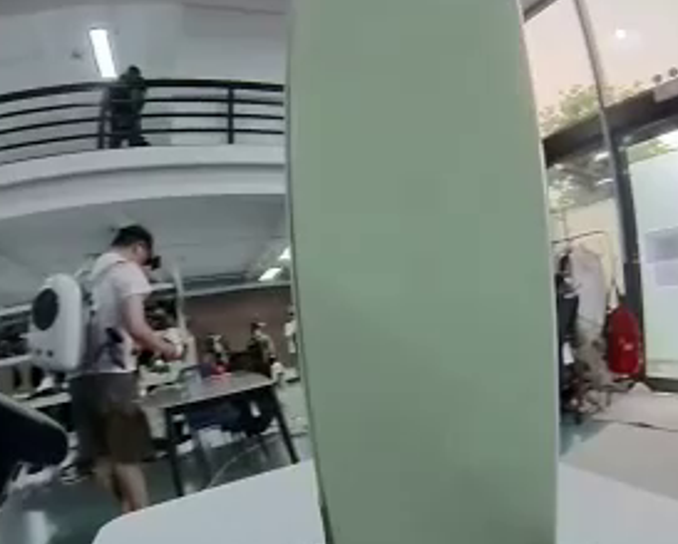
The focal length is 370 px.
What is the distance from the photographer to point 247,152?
3.630 metres

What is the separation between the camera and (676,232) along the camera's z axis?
2320 millimetres

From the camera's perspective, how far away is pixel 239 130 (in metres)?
4.064

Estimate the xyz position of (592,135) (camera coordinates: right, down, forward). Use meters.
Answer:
(2.303, -1.439, 3.054)

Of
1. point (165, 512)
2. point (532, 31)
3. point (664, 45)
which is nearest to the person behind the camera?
point (165, 512)

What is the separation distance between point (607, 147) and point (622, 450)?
2750 millimetres

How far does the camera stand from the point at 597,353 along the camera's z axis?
2.535 metres

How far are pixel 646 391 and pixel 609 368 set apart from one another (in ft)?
1.656

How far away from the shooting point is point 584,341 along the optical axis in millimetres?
2573

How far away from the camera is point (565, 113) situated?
3416 mm

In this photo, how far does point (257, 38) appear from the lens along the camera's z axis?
4.374 metres

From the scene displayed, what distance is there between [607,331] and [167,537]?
10.662 feet

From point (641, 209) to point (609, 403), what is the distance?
5.768 feet

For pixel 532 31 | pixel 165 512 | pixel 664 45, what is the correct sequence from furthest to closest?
pixel 532 31 > pixel 664 45 > pixel 165 512

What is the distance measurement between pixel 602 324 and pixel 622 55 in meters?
2.564

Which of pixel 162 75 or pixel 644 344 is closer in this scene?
pixel 644 344

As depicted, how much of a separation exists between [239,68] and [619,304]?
4.607 metres

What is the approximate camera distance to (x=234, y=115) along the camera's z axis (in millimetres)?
4054

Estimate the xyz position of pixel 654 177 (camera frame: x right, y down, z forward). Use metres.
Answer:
(2.600, -0.973, 2.521)

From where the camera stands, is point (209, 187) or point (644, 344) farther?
point (209, 187)

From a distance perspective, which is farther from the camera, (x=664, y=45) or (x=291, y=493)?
(x=664, y=45)

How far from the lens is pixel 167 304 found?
3646mm

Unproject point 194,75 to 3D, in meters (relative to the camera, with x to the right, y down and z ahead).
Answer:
(-1.625, -2.165, 4.104)
